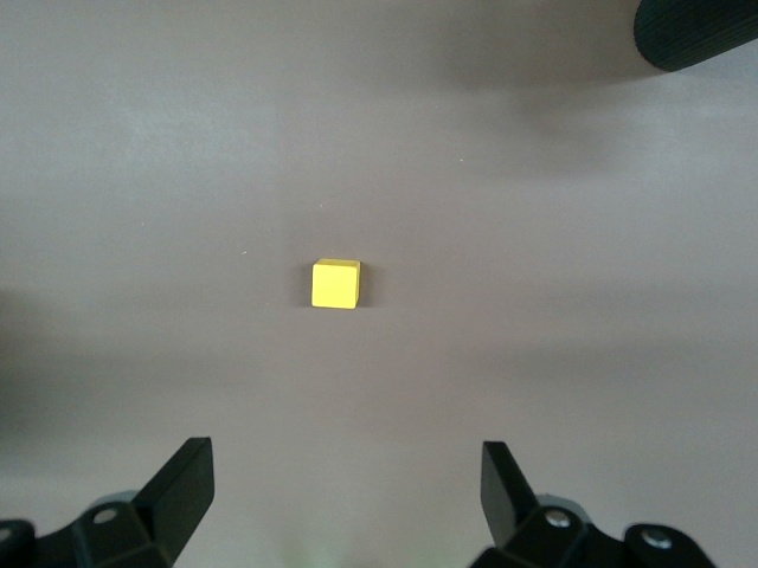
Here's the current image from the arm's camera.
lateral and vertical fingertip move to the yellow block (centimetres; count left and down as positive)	[3.8, -2.8]
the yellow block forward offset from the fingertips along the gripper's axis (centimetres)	35.8
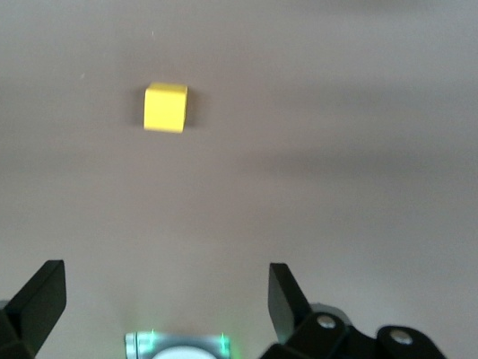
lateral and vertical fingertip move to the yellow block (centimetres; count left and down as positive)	[2.0, -8.5]
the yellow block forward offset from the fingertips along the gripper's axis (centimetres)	27.3
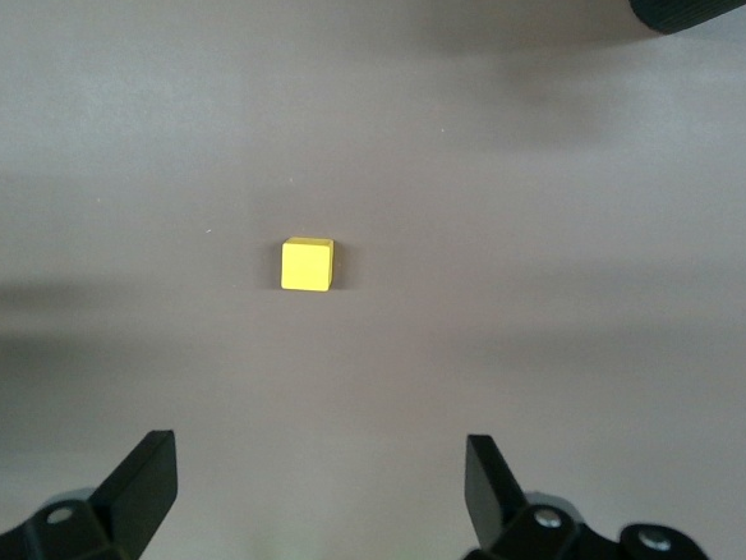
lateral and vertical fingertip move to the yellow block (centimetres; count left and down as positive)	[4.0, -3.0]
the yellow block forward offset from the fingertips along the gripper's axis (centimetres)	36.0
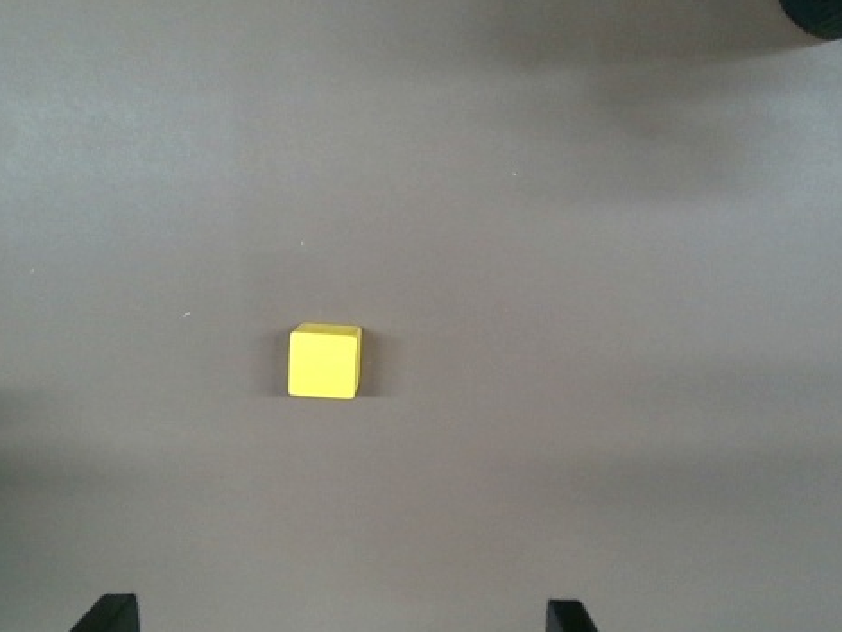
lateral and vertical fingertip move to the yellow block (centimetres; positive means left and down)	[3.8, -2.0]
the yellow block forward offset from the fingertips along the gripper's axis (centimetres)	35.8
